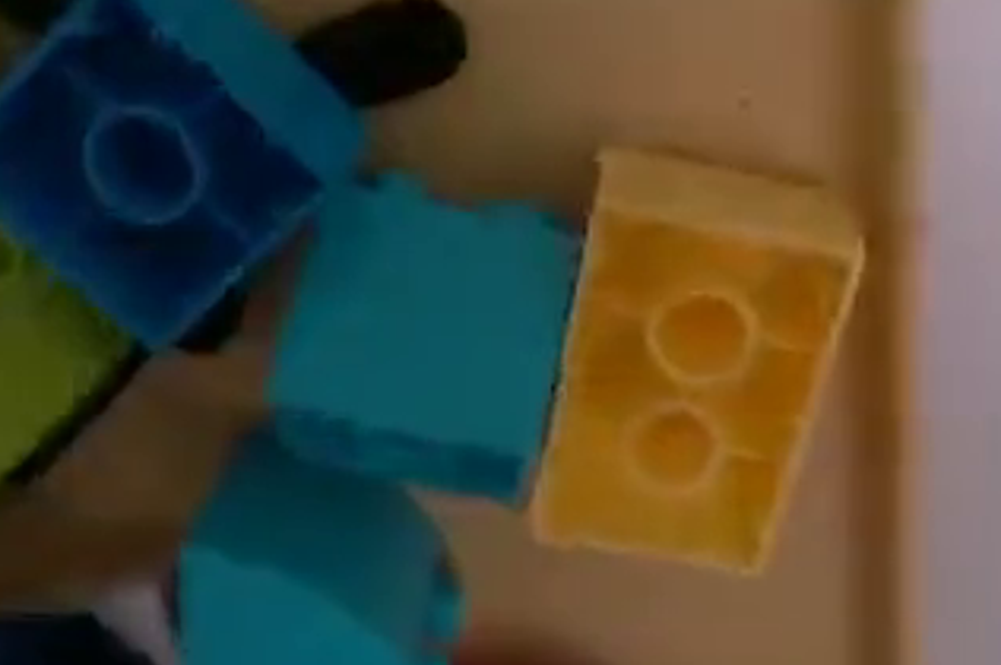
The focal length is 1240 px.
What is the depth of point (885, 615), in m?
0.197
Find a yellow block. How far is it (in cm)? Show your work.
Location: (695, 362)
Edge pixels: (661, 554), (740, 169)
Size in the image = sqrt((740 - 661)^2 + (554 - 169)^2) = 393 px
Actual size: about 5.0 cm
Distance from the camera = focal length * actual size / size in the image = 1240 * 5.0 / 393 = 15.8 cm
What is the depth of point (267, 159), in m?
0.139
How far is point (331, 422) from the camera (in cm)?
15.2
